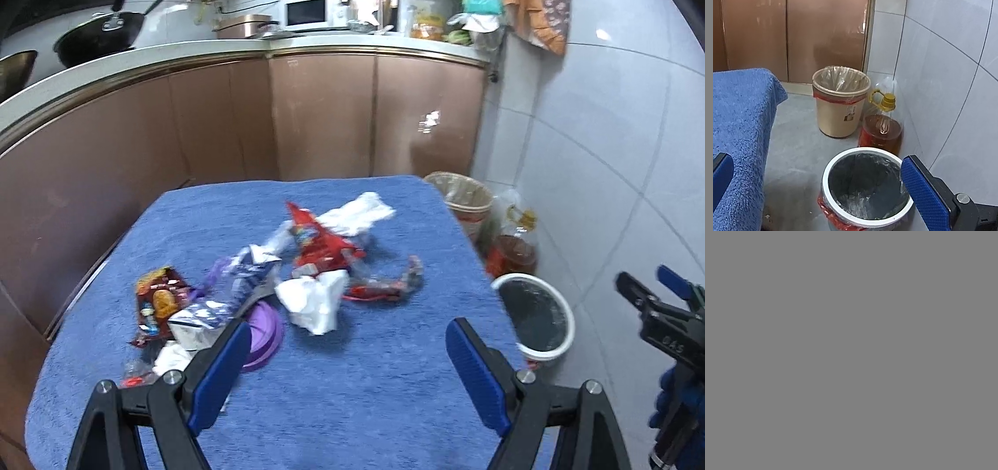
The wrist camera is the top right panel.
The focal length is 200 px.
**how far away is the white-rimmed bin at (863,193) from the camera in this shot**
Roughly 0.654 meters.

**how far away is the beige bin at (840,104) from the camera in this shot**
Roughly 0.834 meters.

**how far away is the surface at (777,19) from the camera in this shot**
Roughly 0.946 meters.

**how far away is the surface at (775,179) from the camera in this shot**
Roughly 0.729 meters.

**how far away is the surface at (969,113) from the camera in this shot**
Roughly 0.338 meters.

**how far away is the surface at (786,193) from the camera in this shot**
Roughly 0.691 meters.

